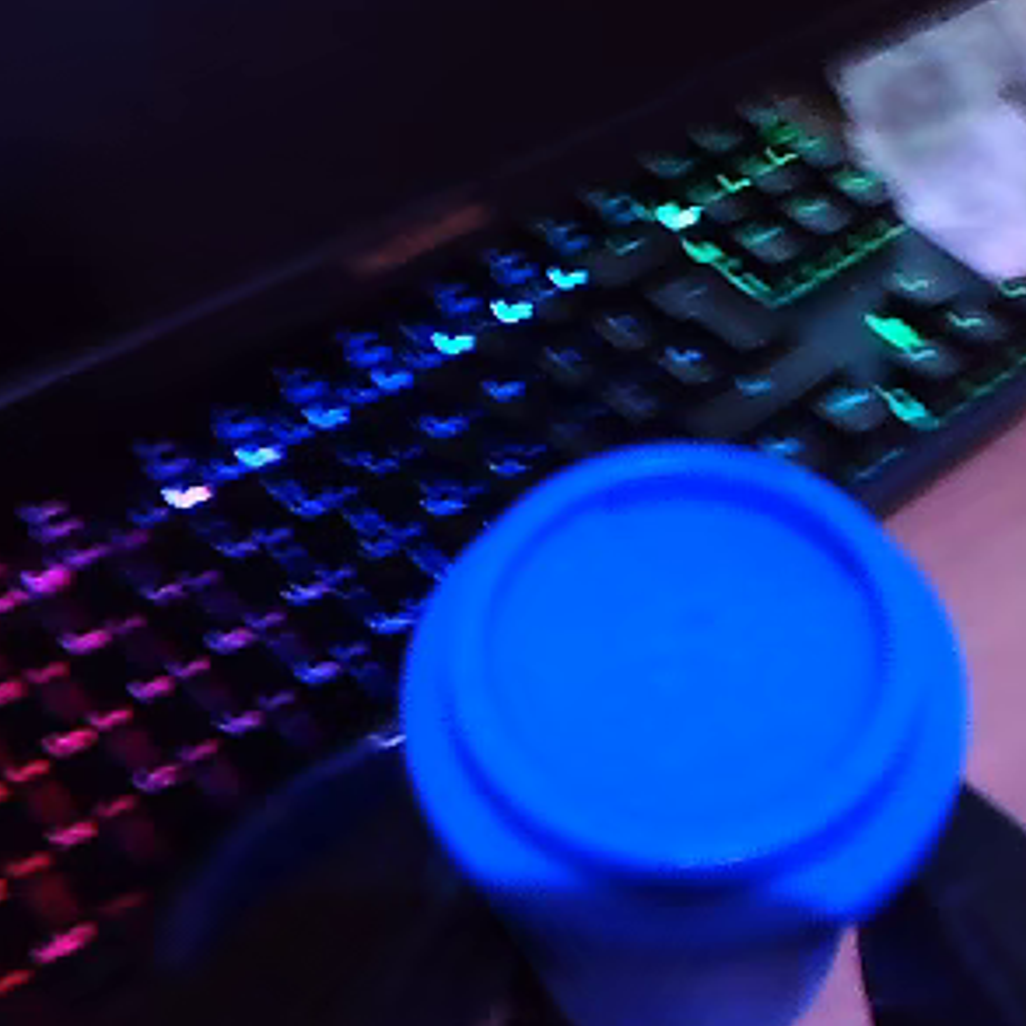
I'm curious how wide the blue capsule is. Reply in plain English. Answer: My estimate is 34 millimetres.
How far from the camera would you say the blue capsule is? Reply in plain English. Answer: That's 96 millimetres.
